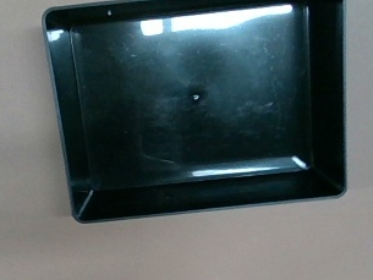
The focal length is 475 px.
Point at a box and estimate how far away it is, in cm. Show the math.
Location: (201, 204)
Edge pixels: (59, 116), (343, 86)
Size in the image = sqrt((343 - 59)^2 + (116 - 86)^2) = 286 px
Physical size ≈ 33.3 cm
Distance = focal length * physical size / size in the image = 475 * 33.3 / 286 = 55.3 cm
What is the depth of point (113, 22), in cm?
58.5
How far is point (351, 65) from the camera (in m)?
0.602
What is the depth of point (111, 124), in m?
0.623
